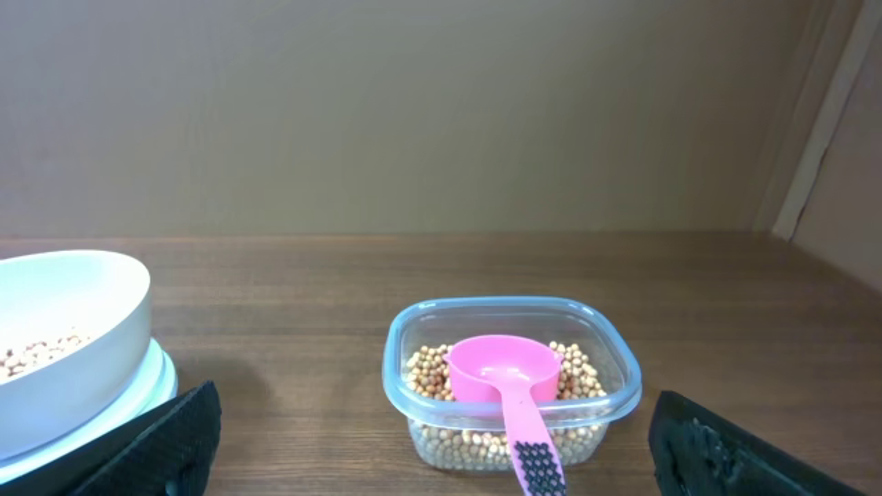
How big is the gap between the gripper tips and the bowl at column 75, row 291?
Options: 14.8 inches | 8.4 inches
14.8 inches
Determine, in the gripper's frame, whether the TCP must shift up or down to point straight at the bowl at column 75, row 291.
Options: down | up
down
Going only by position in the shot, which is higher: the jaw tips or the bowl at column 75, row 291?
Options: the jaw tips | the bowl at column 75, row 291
the bowl at column 75, row 291
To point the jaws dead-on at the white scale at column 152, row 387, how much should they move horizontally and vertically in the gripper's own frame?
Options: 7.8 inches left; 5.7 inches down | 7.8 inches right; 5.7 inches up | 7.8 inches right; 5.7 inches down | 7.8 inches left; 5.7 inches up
7.8 inches left; 5.7 inches down
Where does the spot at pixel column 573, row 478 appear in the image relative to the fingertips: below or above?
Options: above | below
below
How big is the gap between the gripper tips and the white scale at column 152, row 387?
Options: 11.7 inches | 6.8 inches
11.7 inches
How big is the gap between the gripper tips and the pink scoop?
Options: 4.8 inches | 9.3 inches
9.3 inches
